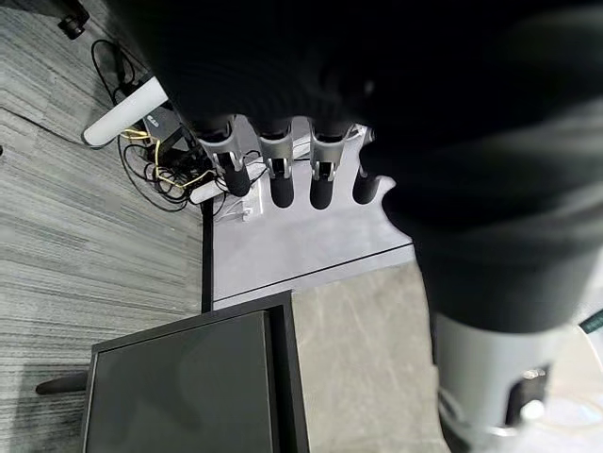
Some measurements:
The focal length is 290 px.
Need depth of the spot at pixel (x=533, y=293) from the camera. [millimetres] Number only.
69
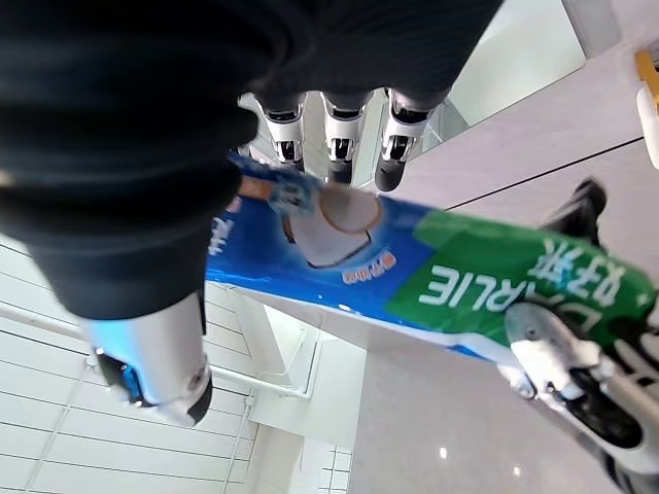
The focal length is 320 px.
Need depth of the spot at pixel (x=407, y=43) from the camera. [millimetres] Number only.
78
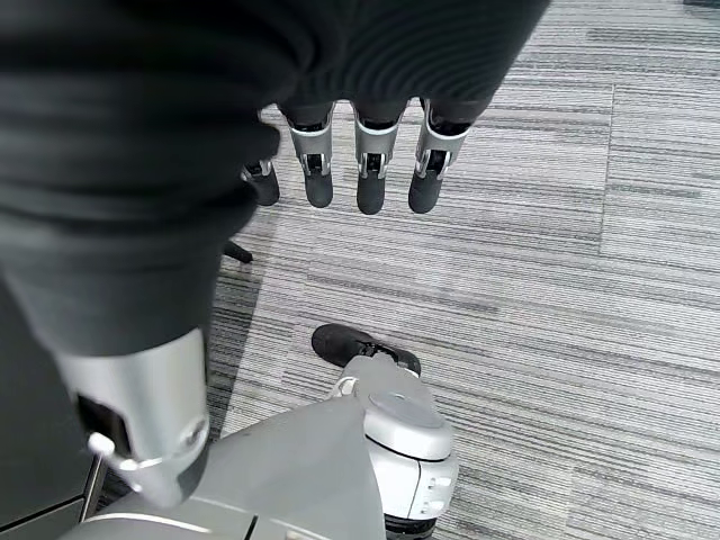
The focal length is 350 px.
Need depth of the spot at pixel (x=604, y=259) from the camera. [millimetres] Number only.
556
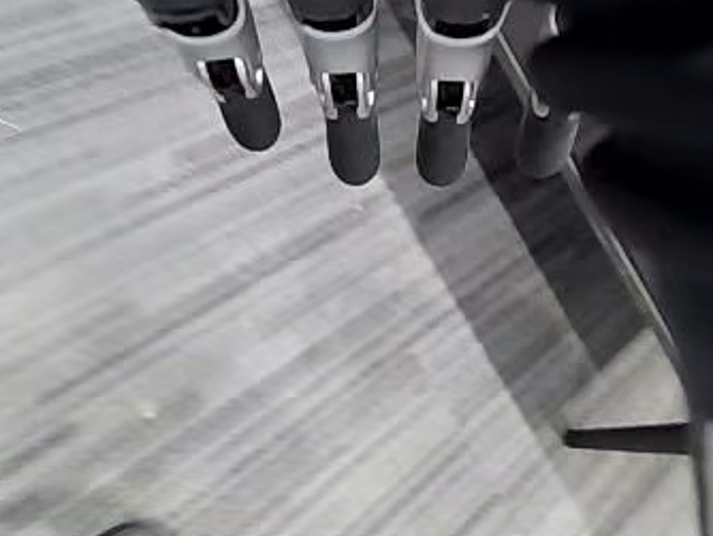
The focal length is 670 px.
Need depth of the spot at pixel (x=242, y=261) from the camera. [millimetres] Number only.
693
